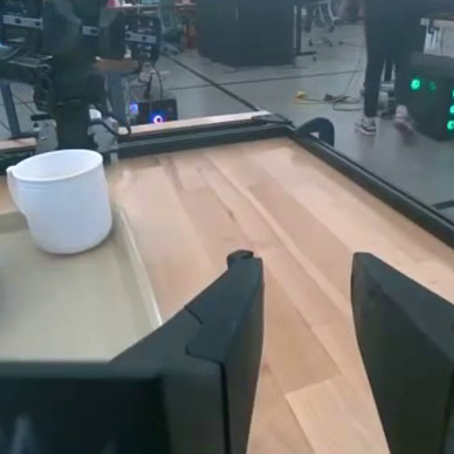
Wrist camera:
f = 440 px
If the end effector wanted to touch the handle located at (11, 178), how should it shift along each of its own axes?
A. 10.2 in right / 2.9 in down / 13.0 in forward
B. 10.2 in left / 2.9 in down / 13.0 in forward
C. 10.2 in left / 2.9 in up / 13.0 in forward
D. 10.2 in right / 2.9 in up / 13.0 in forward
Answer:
B
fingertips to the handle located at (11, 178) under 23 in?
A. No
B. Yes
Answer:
B
